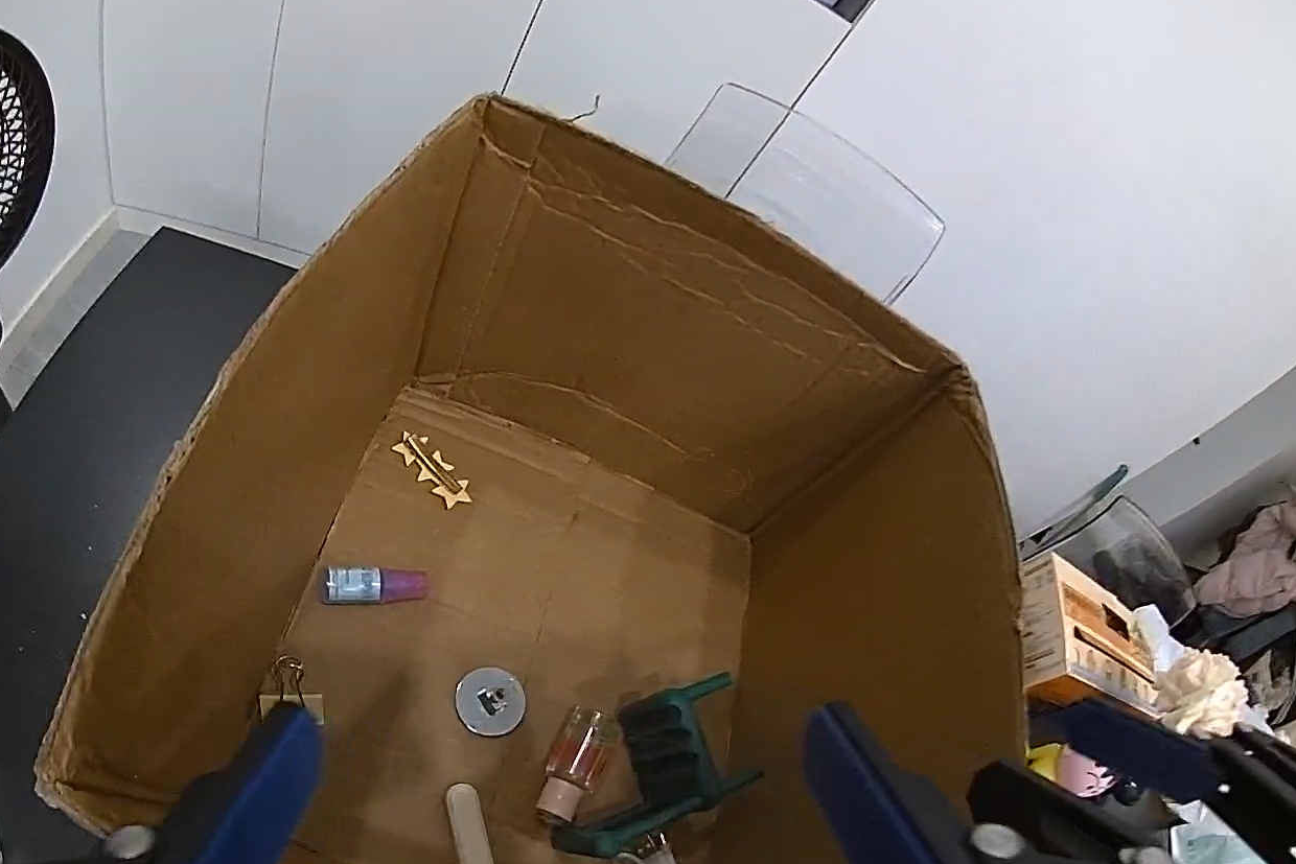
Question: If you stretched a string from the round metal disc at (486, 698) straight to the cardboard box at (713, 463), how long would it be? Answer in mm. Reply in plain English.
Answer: Just about 203 mm.

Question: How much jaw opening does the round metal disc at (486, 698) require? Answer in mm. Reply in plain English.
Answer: Somewhere near 38 mm.

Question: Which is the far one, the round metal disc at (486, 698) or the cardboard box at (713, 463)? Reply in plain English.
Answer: The cardboard box, I'd say.

